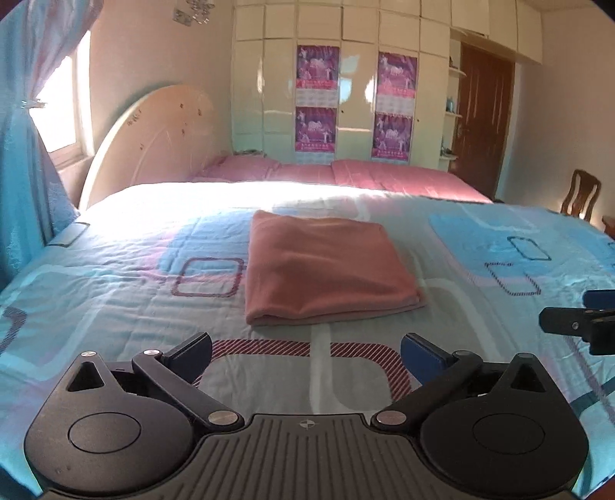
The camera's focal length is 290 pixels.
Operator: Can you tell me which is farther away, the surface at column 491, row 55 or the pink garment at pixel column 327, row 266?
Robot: The surface at column 491, row 55 is the farther one.
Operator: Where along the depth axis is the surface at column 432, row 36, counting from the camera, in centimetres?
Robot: The camera is 184.6 centimetres from the surface at column 432, row 36.
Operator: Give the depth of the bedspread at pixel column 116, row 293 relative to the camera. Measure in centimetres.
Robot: About 36.9 centimetres.
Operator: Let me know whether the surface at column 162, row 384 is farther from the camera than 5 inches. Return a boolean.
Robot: False
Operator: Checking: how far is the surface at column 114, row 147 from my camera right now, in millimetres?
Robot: I'd estimate 805 millimetres.
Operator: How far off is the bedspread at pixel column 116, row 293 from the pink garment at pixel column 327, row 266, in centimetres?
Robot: I get 33.6 centimetres.
